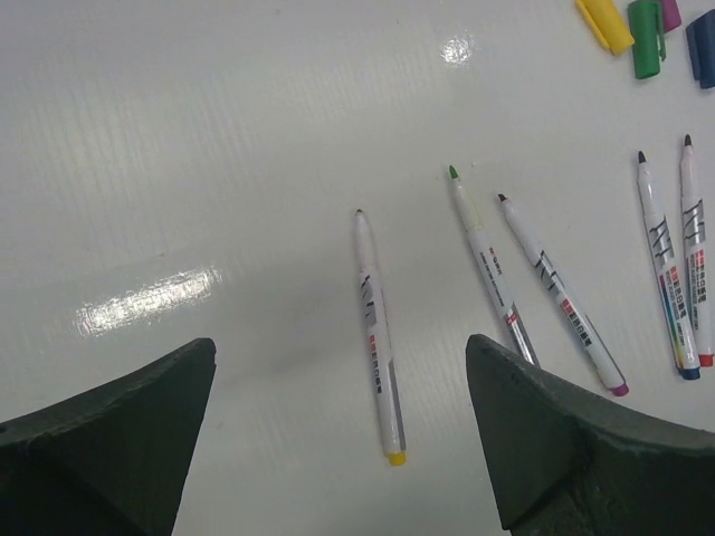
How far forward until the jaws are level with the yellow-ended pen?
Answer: Around 43 mm.
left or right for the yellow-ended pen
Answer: Right.
